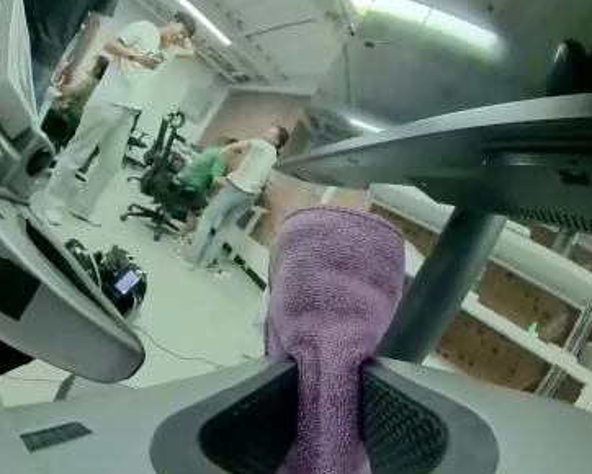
[request] How far is pixel (465, 344) away from pixel (244, 187) in feet? Number only.
[reply] 7.3
[request] How far is pixel (303, 5) away from pixel (105, 210) in feet? Number only.
[reply] 9.8
[request] How far is pixel (264, 265) away from pixel (164, 260) in feet? Number only.
[reply] 3.8
[request] Pixel (311, 448) — depth in feet? Number only.
[reply] 0.3
[request] Along the viewing direction, how far away is pixel (303, 5) in feet? Number only.
[reply] 7.0
